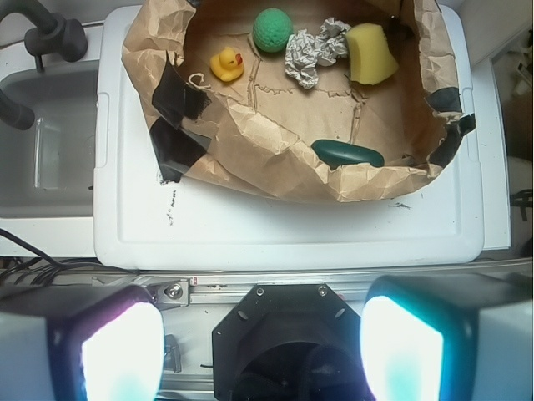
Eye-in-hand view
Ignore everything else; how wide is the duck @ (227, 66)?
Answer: My estimate is 3 cm.
